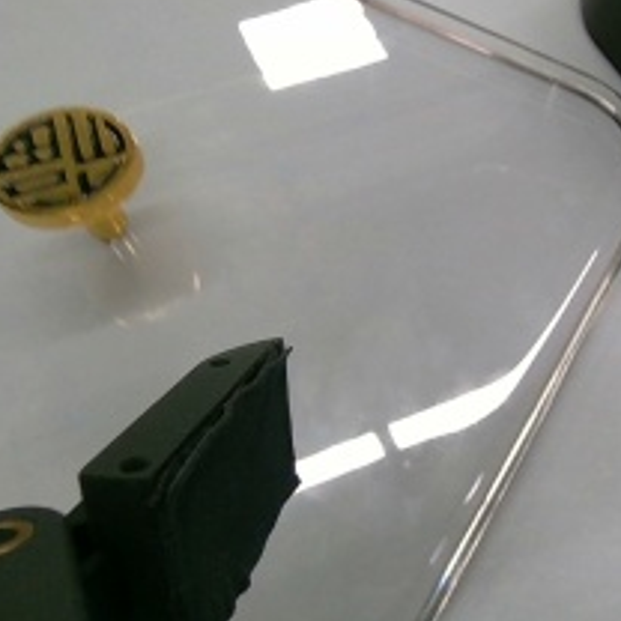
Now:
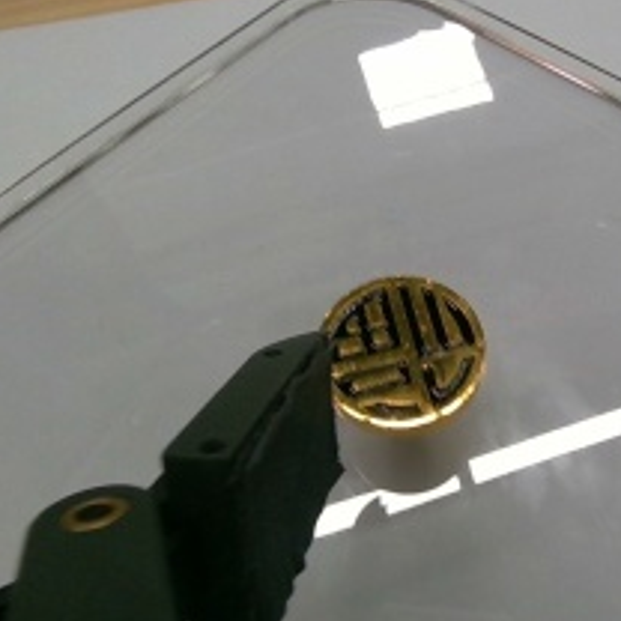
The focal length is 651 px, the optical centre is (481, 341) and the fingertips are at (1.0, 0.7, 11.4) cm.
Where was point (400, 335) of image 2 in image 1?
[62, 151]
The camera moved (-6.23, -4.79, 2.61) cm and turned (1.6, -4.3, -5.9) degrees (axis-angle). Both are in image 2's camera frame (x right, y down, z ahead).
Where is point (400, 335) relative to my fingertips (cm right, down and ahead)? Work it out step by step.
Match in image 1: (62, 151)
Lens distortion: small
Corrected for the turn = (62, 151) rotated by (-1.6, 4.3, 5.9) degrees = (150, 141)
Disparity in x = 150 - 400 = -250 px
Pixels from centre = 150 - 481 = -331 px
Depth = (focal length · move right - pixels from centre · move ahead) / disparity = (651 · (-6.23) - (-331) · 2.61) / (-250) = (-4055.73 - (-863.91)) / (-250) = -3191.82 / (-250) = 12.8 cm
Right of the camera = (x - centre x) · depth / focal length = (400 - 481) · 12.8 / 651 = -1.6 cm
Down from the camera = (y - centre y) · depth / focal length = (335 - 341) · 12.8 / 651 = -0.1 cm
From the fingertips = (right, down, depth) - fingertips = (-1.6, -0.1, 12.8) - (1.0, 0.7, 11.4) = (-2.6, -0.8, 1.4) cm
Between the fingers? no
